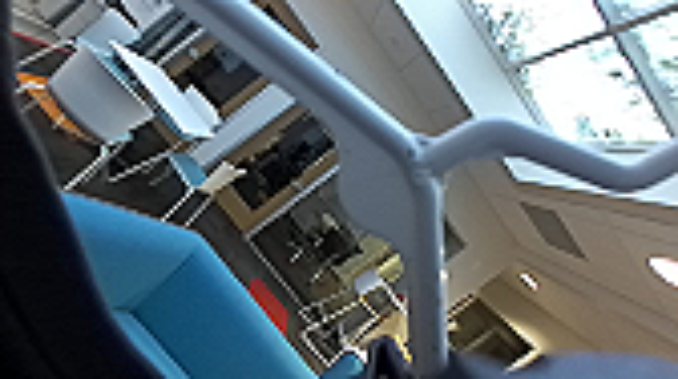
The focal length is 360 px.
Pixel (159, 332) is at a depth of 1.37m.
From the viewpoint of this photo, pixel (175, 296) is 1.38m away.
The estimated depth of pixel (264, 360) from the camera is 1.43m.
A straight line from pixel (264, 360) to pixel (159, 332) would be 0.41m long.
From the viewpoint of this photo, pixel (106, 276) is 1.12m away.
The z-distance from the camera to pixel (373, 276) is 4.13m.
